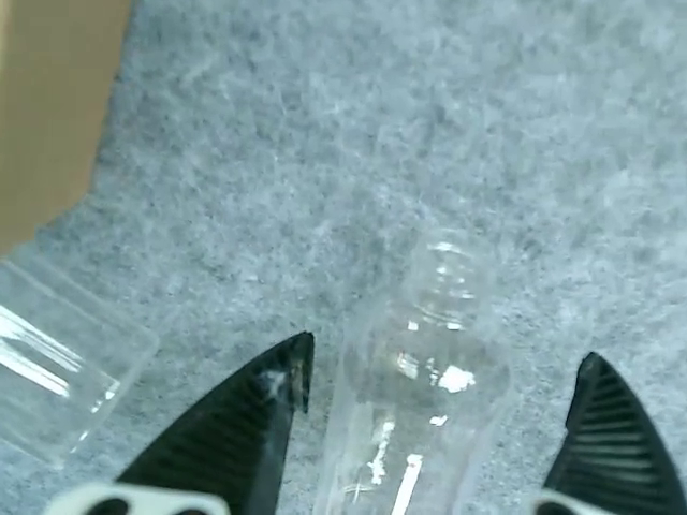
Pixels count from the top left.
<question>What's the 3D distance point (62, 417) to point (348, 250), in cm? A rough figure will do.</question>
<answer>12 centimetres</answer>
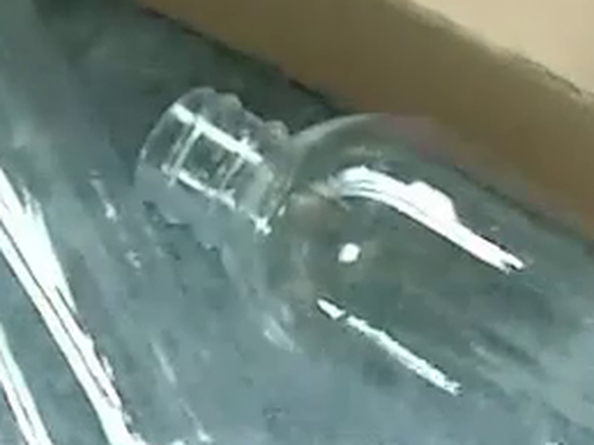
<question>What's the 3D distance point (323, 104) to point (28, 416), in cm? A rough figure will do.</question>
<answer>7 centimetres</answer>
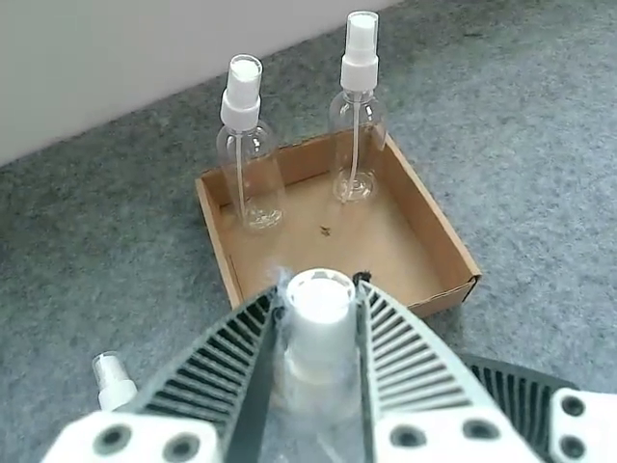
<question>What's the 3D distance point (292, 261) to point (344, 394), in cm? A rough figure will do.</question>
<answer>21 centimetres</answer>
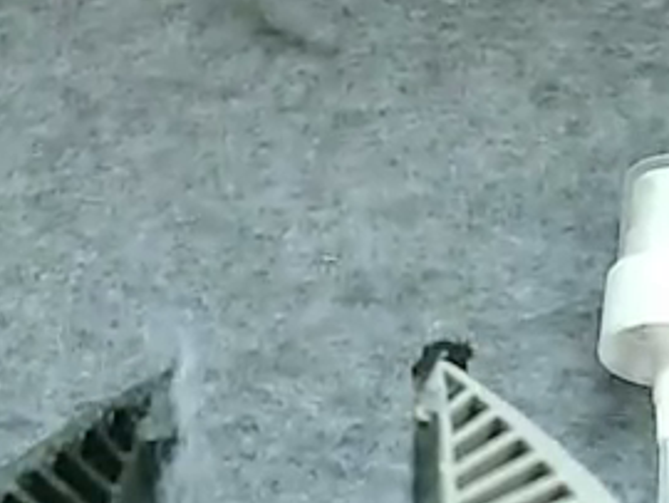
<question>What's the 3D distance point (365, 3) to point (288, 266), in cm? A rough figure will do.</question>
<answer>8 centimetres</answer>
